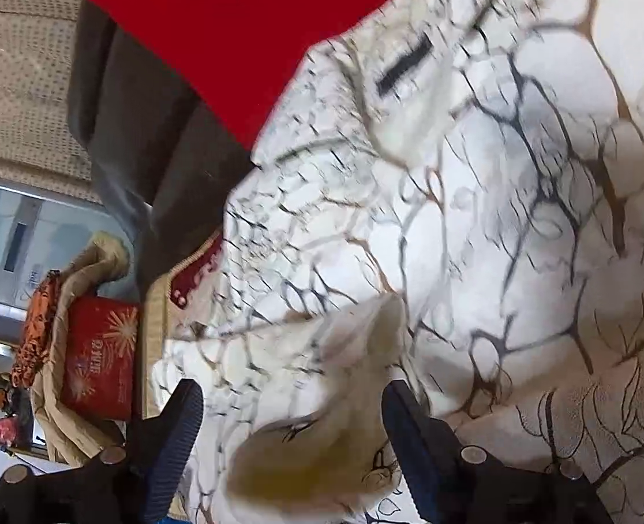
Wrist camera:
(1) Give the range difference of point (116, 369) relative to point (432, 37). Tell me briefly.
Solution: Estimated 504 millimeters.
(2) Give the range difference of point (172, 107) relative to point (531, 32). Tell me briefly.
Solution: Estimated 405 millimeters.
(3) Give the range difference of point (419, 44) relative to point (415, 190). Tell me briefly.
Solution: Estimated 39 millimeters.
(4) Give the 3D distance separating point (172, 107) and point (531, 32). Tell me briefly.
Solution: Roughly 545 millimeters.
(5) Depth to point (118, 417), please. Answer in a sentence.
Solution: It's about 657 millimeters away.
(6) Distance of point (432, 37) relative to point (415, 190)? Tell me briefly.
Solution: Roughly 118 millimeters in a straight line.
